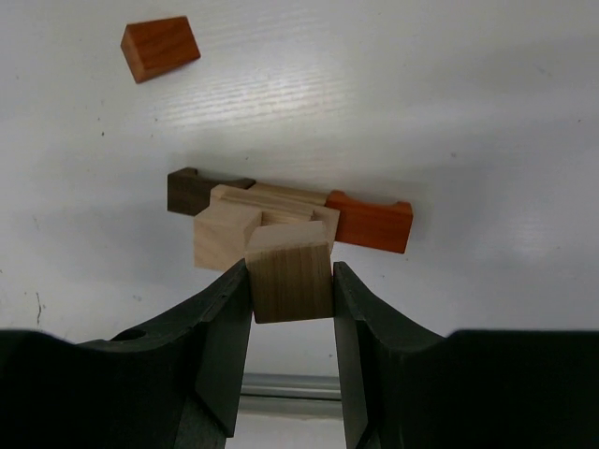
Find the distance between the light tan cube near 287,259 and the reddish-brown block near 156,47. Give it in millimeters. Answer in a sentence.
The distance of the light tan cube near 287,259 from the reddish-brown block near 156,47 is about 203 millimeters.

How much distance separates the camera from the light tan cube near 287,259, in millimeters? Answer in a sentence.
From the lens, the light tan cube near 287,259 is about 132 millimeters away.

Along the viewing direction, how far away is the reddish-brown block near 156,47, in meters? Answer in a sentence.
The reddish-brown block near 156,47 appears at a camera distance of 0.250 meters.

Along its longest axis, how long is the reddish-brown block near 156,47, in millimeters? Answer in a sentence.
At full length, the reddish-brown block near 156,47 measures close to 51 millimeters.

